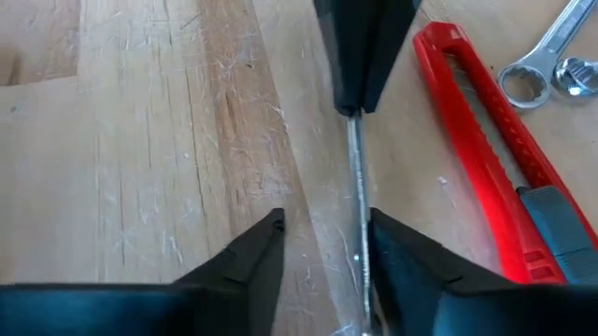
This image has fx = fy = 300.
The wrench at pixel (533, 68), left of the hand or right of it? Tell me briefly.
Going by the photo, right.

Robot, how far forward along the gripper's axis is the wrench at pixel (533, 68) from your fingertips? Tell me briefly.
Looks like 4.7 centimeters.

